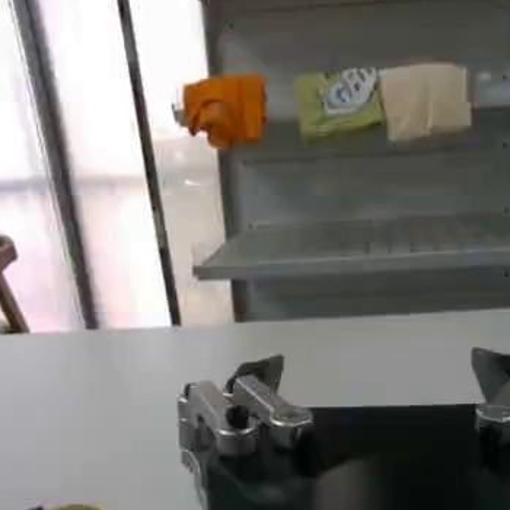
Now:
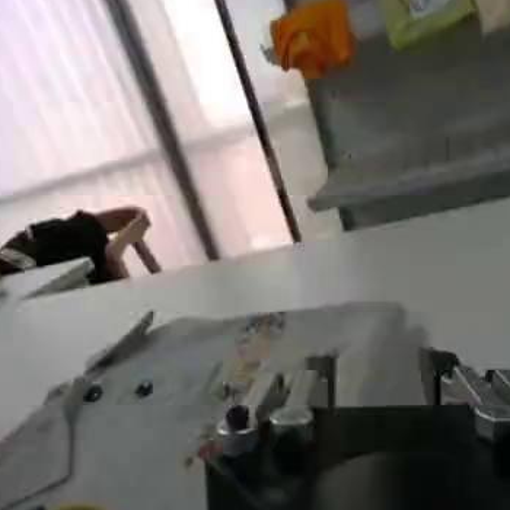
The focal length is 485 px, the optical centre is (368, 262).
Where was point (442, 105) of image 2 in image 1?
[348, 193]
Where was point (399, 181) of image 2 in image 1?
[290, 263]
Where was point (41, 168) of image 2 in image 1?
out of view
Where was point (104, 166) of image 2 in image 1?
out of view
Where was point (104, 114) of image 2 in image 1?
out of view
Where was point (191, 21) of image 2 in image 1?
[110, 58]
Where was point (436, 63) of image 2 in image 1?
[347, 153]
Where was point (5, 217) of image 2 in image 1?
out of view
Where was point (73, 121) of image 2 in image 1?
out of view
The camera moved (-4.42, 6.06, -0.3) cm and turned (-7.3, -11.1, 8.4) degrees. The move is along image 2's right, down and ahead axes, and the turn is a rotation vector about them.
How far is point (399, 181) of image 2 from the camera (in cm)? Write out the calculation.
In image 1: (290, 263)
Lens distortion: small
Without the rotation = (290, 263) rotated by (7.3, 11.1, -8.4) degrees = (381, 206)
Disparity in y = 206 - 181 = 25 px
Pixels from centre = 206 - 262 = -56 px
Depth = (focal length · move down - pixels from centre · move ahead) / disparity = (485 · 6.06 - (-56) · (-0.3)) / 25 = (2939.1 - 16.8) / 25 = 2922.3 / 25 = 116.9 cm
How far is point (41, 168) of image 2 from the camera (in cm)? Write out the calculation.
In image 1: out of view, so can't triangulate
Depth by eye ≈ 211.8 cm
